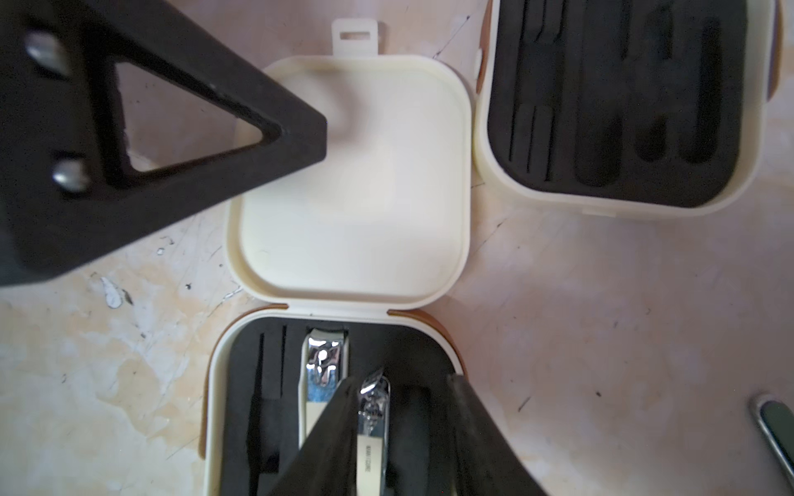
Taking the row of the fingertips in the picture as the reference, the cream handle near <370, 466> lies below it.
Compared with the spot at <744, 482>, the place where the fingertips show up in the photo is higher.
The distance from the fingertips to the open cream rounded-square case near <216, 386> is 84 mm.
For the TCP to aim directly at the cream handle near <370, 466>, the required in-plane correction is 11 mm left and 37 mm down.
